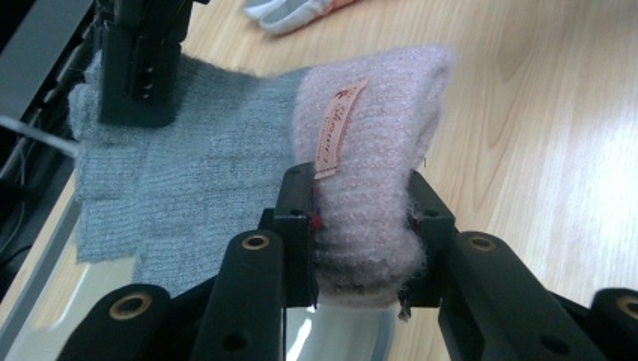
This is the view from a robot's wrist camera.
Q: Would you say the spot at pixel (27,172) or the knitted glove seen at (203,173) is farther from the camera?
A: spot at pixel (27,172)
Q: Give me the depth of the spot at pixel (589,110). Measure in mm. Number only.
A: 228
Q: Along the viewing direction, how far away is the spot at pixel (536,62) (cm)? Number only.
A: 25.3
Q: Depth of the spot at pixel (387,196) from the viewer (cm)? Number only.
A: 8.7
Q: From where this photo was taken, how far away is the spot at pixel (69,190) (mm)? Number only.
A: 416
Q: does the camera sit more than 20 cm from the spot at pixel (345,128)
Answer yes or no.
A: no
